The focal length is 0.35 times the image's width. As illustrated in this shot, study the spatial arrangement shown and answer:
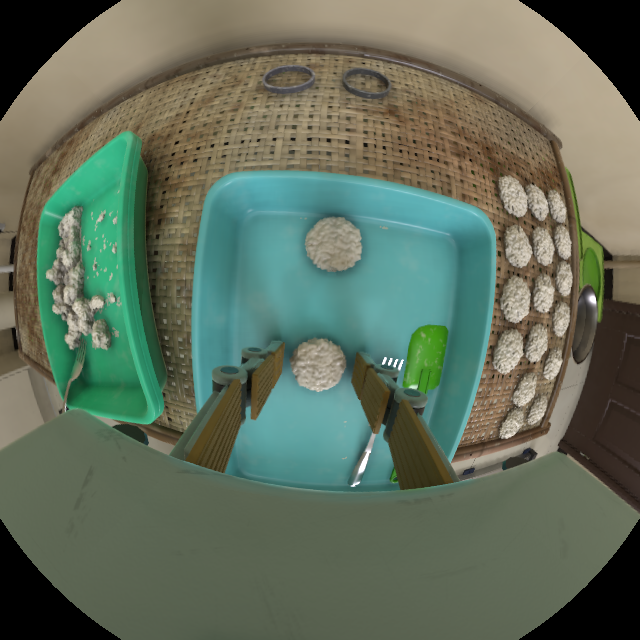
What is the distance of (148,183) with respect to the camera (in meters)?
0.20

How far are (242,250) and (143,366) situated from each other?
15.0 centimetres

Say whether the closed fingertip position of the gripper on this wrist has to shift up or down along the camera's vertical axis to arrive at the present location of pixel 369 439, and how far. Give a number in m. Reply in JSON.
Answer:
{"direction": "down", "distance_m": 0.086}

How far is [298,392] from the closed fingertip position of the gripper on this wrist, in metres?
0.05

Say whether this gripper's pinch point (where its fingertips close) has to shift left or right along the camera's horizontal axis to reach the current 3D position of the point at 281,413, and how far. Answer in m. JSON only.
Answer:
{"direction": "left", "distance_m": 0.040}

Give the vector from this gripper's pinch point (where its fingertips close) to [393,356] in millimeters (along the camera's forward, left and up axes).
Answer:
(26, -76, 8)

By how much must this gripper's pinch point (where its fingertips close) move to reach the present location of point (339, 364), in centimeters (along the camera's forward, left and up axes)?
(1.6, -2.0, 0.3)

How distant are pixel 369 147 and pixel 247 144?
0.445ft

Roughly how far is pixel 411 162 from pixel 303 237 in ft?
0.50

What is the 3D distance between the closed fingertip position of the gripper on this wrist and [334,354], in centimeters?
2.4

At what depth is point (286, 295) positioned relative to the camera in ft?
0.70

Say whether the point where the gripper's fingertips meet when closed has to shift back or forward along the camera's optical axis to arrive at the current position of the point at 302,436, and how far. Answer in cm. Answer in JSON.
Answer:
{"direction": "forward", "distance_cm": 3.6}

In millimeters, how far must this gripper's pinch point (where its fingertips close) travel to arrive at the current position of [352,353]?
43

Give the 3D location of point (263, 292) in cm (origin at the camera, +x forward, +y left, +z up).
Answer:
(21.3, 5.4, 2.6)

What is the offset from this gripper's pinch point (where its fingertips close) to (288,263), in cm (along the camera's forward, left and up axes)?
(1.4, 2.9, 9.8)

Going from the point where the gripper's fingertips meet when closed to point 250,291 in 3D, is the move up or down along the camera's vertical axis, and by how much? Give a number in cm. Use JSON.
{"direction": "up", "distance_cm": 7.2}

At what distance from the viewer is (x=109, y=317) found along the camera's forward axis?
208 mm

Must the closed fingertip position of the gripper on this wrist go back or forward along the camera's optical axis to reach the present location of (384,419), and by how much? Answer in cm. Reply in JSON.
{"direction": "back", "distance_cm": 5.6}

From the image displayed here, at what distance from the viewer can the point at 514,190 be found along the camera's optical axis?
0.18 metres

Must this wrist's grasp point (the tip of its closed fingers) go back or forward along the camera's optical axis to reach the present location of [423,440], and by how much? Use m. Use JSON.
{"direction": "back", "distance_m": 0.119}
